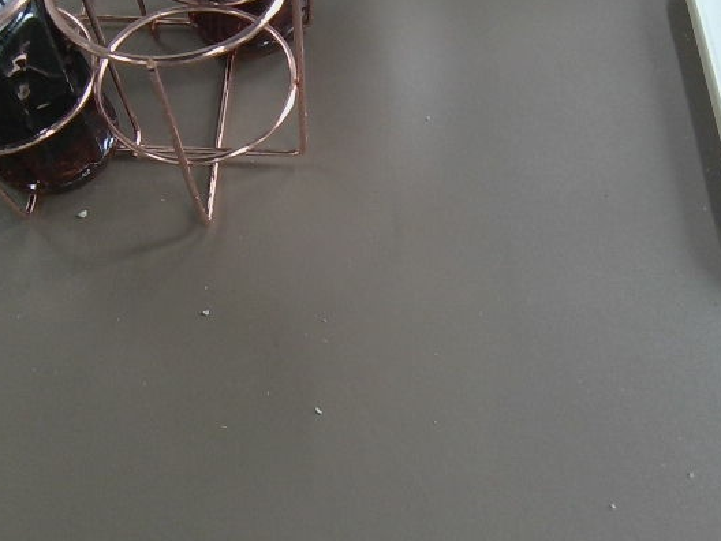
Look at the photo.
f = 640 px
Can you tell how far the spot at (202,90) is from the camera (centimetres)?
34.6

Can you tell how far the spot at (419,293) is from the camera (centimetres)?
30.4

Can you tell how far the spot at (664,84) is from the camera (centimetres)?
36.5

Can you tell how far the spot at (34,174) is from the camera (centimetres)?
29.0

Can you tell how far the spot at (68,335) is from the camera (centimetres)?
28.5

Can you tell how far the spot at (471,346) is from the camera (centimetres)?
29.5

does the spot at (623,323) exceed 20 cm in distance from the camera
Yes.

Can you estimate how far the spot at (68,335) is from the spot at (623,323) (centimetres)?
25.8

